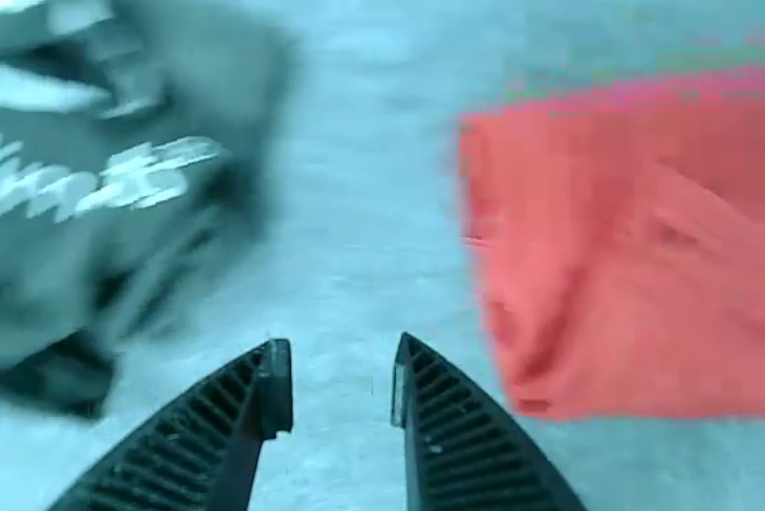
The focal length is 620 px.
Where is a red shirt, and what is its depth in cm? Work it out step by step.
Pixel: (615, 229)
Endpoints: (612, 85), (616, 413)
Size in the image = sqrt((616 - 612)^2 + (413 - 85)^2) = 328 px
Actual size ≈ 12.4 cm
Distance = focal length * actual size / size in the image = 620 * 12.4 / 328 = 23.4 cm
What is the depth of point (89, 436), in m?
0.269
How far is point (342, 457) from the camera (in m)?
0.269
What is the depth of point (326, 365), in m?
0.258
